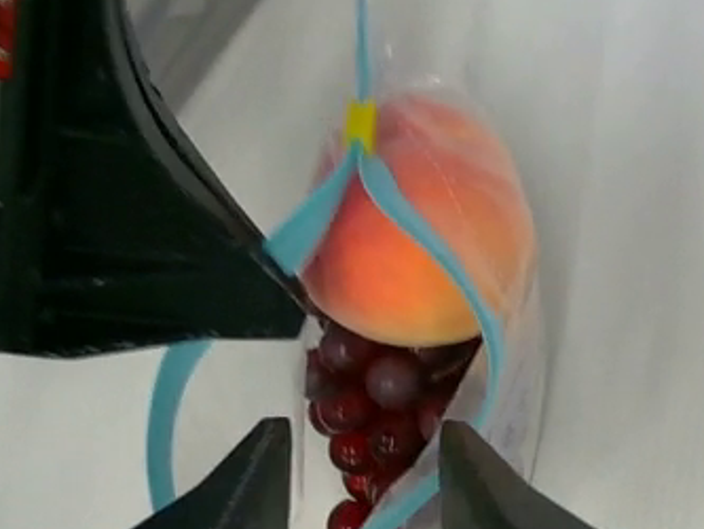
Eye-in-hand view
(1) How far into the scene is the surface at (322, 134), counting from the camera? I need it in centimeters.
Solution: around 43.3 cm
(2) How far off is the surface at (89, 102) from the surface at (337, 229)? I need it in centimeters.
Solution: around 8.5 cm
(3) Which is closer to the camera if you compare the surface at (337, 229) and the surface at (235, 352)?
Solution: the surface at (337, 229)
(4) I'd like the distance from the camera to the surface at (377, 151). I need it in centimeters.
Solution: around 24.1 cm
